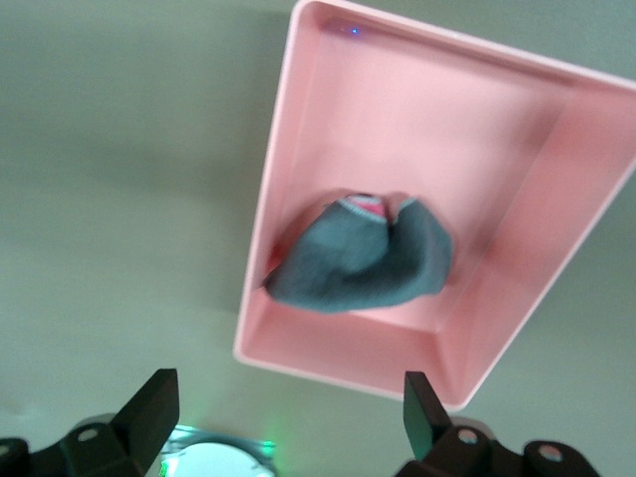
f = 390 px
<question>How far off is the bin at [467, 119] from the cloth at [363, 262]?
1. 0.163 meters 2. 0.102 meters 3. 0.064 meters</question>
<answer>1</answer>
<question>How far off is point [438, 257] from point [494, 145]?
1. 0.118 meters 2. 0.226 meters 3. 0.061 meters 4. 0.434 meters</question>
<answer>1</answer>
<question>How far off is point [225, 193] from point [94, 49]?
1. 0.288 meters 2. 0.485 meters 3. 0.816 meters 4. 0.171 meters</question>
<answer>4</answer>
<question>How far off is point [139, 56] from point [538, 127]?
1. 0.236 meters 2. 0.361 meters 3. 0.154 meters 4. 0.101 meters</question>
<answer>2</answer>
